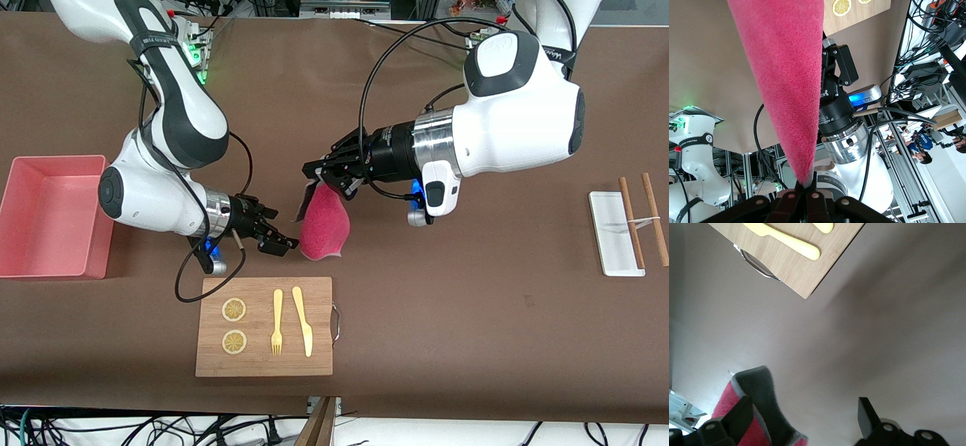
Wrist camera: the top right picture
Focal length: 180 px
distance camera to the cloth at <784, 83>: 137 mm
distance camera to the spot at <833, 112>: 292 mm
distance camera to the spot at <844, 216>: 103 mm
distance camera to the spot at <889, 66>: 945 mm
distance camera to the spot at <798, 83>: 138 mm
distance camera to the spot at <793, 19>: 144 mm
